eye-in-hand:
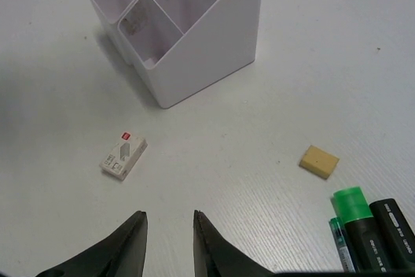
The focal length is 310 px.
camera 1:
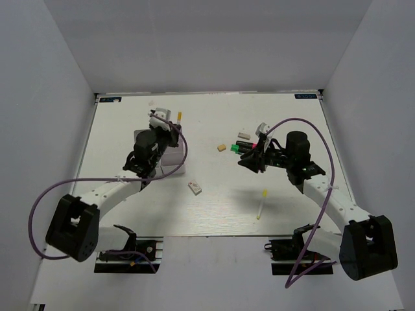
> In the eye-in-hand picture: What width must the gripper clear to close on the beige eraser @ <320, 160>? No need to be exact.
about 33mm
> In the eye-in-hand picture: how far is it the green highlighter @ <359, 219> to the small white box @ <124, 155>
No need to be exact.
about 250mm
